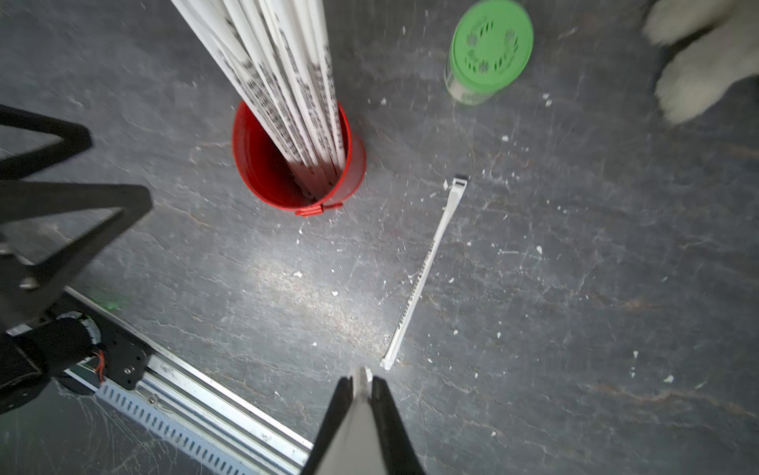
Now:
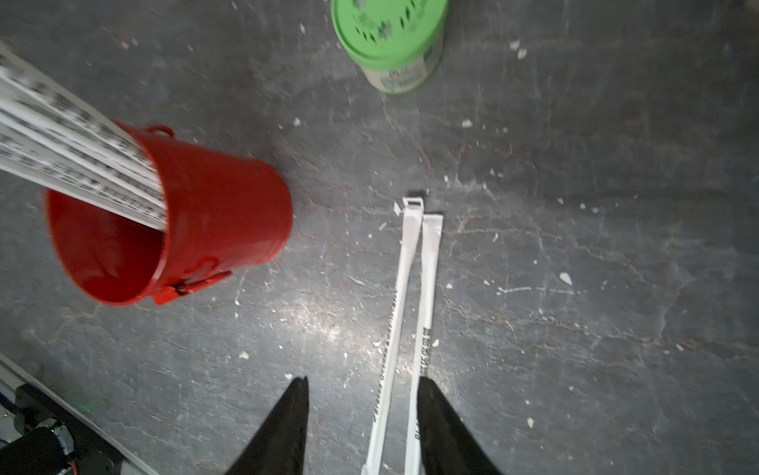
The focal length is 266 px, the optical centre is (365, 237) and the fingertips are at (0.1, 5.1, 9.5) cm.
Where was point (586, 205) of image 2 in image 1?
[561, 207]
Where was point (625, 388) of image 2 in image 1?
[554, 318]
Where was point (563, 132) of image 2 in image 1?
[559, 159]
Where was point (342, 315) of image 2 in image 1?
[388, 253]
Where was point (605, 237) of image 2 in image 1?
[566, 228]
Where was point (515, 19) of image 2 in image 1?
[550, 79]
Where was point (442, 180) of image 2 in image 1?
[481, 172]
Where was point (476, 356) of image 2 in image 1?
[475, 291]
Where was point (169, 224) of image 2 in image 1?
[345, 166]
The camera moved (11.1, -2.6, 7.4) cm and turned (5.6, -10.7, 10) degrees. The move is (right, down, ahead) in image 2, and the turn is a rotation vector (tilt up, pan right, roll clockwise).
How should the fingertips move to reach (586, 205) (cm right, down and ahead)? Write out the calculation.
Match in image 1: (561, 207)
Lens distortion: small
Without the rotation = (561, 207) rotated by (-5.6, 10.7, -10) degrees = (639, 186)
Parallax in x = 639 - 586 = 53 px
Pixels from centre = 639 - 365 = 274 px
Depth = (focal length * move right - pixels from centre * move ahead) / parallax = (266 * 11.1 - 274 * 7.4) / 53 = (2952.6 - 2027.6) / 53 = 925 / 53 = 17.5 cm
Right of the camera = (x - centre x) * depth / focal length = (586 - 365) * 17.5 / 266 = 14.5 cm
Down from the camera = (y - centre y) * depth / focal length = (205 - 237) * 17.5 / 266 = -2.1 cm
From the fingertips = (right, down, depth) - fingertips = (14.5, -2.1, 17.5) - (0.1, 5.1, 9.5) = (14.4, -7.2, 8.0) cm
Between the fingers? no
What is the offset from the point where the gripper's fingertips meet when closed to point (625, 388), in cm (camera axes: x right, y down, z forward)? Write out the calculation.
Match in image 1: (554, 318)
Lens distortion: small
Without the rotation = (554, 318) rotated by (-5.6, 10.7, -10) degrees = (667, 318)
Parallax in y = 318 - 388 = -70 px
Pixels from centre = 318 - 237 = 81 px
Depth = (focal length * move down - pixels from centre * move ahead) / parallax = (266 * (-2.6) - 81 * 7.4) / (-70) = (-691.6 - 599.4) / (-70) = -1291 / (-70) = 18.4 cm
Right of the camera: about 18.0 cm
Down from the camera: about 9.7 cm
From the fingertips = (right, down, depth) - fingertips = (18.0, 9.7, 18.4) - (0.1, 5.1, 9.5) = (17.9, 4.6, 8.9) cm
Between the fingers? no
